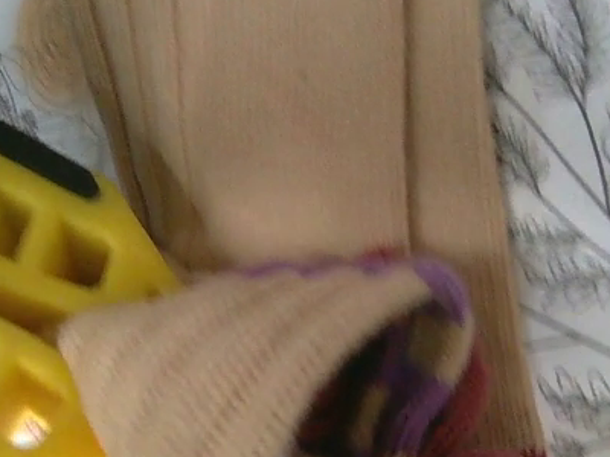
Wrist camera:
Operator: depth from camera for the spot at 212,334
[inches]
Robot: 2.9 in
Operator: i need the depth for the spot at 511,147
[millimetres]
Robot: 102 mm
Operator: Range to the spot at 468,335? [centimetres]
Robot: 9.0 cm
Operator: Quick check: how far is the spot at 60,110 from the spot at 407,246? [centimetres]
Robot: 10.6 cm
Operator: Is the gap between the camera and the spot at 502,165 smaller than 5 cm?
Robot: no
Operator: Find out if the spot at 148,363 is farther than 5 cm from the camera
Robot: yes
